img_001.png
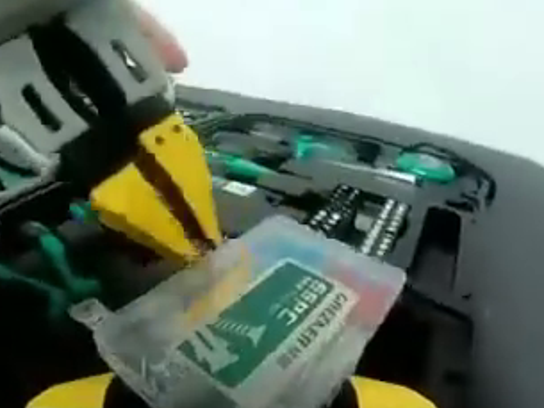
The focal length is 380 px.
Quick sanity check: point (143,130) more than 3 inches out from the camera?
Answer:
yes
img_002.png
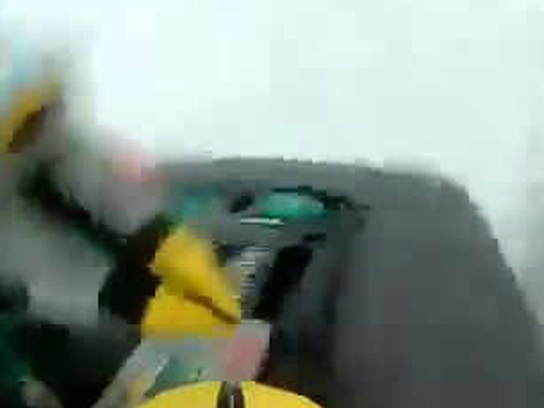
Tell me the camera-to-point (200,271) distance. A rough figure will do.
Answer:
Estimated at 6 inches.
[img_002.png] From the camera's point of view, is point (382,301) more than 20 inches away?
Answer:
no
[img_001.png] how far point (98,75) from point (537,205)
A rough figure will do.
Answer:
approx 16 inches
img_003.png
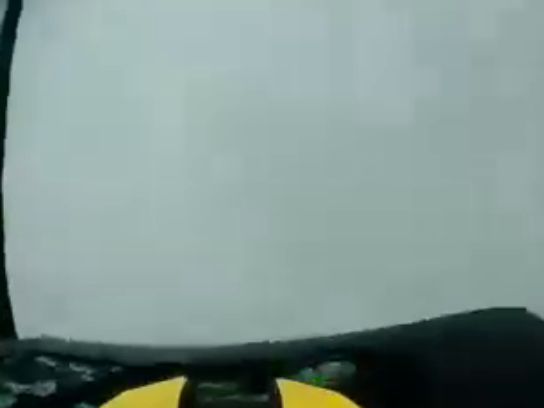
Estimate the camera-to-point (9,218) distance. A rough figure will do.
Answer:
It's about 37 inches away.
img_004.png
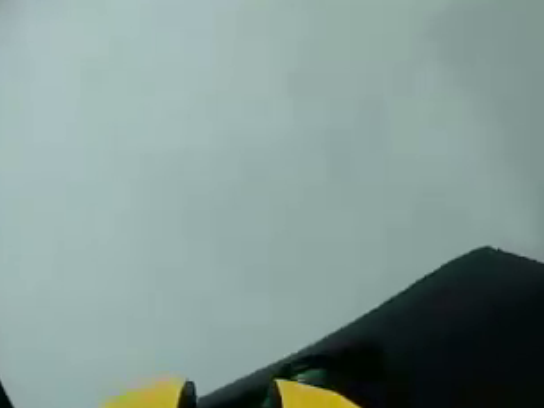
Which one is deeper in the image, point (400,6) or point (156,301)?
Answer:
Point (156,301) is further away.
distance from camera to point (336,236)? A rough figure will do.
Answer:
Looks like 23 inches.
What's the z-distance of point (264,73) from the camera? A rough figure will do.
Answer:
It's 25 inches away.
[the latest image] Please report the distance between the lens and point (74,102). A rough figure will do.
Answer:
30 inches, roughly.
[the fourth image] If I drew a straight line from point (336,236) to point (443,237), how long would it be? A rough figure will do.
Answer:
It's about 7 inches.
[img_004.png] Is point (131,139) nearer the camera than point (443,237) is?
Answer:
no
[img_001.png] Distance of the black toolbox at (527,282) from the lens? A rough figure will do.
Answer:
Roughly 8 inches.
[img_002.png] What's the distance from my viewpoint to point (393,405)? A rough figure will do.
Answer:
Looks like 7 inches.
